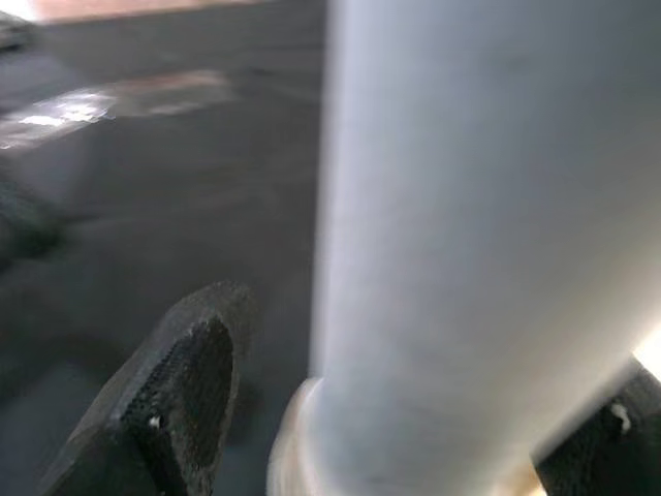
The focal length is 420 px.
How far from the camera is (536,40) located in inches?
2.23

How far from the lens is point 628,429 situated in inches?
2.43

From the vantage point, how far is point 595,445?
0.065 metres

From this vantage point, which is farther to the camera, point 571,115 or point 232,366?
point 232,366

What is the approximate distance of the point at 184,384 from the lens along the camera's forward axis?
0.066 metres

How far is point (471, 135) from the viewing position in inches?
1.84

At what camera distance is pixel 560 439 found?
0.222 feet

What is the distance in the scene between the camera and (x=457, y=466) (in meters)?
0.070

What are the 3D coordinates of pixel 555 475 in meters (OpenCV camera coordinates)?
(0.037, 0.038, 0.068)

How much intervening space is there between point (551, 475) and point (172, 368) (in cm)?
6.4

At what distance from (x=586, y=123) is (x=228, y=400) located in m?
0.073

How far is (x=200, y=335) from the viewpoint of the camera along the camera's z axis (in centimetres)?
7.3

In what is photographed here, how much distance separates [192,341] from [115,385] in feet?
0.044

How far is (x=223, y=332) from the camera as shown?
0.258ft

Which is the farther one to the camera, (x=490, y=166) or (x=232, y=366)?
(x=232, y=366)

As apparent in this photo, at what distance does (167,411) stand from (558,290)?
5.7cm

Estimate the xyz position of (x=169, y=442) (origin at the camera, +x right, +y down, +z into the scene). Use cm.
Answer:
(-2.4, 3.0, 6.2)

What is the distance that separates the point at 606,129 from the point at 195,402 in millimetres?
68

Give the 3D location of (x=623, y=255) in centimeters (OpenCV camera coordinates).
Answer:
(3.5, 0.2, 5.0)

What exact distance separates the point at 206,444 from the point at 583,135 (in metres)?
0.071

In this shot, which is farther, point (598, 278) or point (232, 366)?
point (232, 366)
